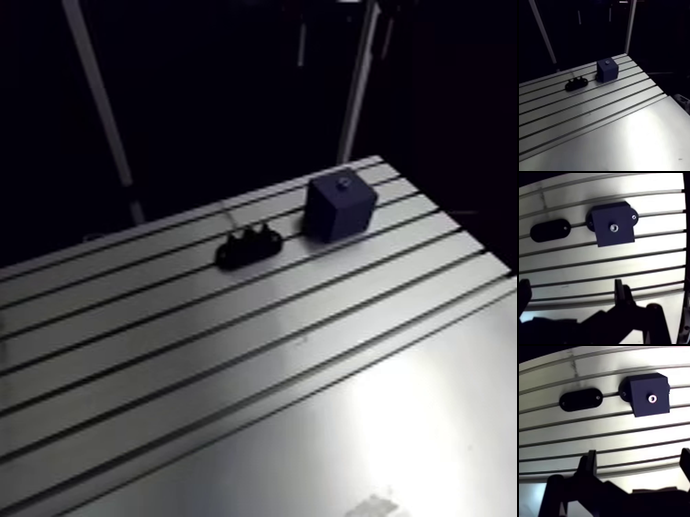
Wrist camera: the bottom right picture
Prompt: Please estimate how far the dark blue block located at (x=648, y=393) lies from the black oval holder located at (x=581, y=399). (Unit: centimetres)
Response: Close to 15.4 cm.

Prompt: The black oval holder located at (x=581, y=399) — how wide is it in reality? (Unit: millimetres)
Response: About 48 mm.

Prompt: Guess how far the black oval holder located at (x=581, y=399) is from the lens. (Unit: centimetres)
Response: 38.9 cm, roughly.

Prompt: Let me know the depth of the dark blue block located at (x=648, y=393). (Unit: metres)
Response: About 0.324 m.

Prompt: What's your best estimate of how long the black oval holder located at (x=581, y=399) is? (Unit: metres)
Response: close to 0.107 m

